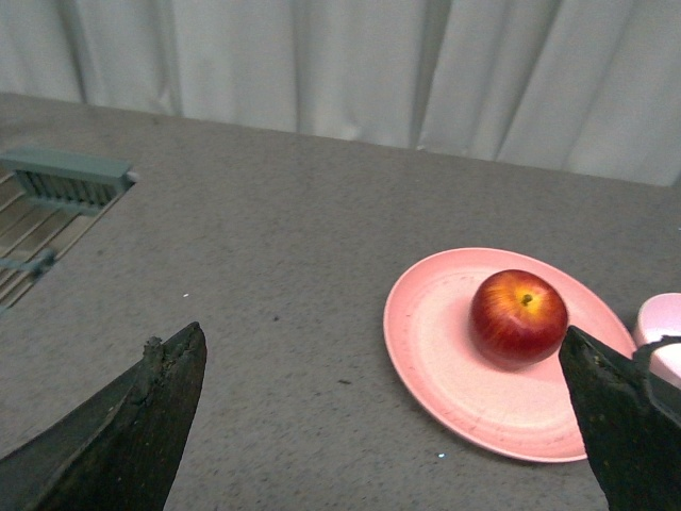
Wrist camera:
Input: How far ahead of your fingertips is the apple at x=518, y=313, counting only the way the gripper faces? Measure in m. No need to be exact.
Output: Something like 0.20 metres.
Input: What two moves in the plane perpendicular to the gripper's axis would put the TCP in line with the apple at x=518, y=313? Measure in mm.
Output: It's 135 millimetres to the right and 140 millimetres down.
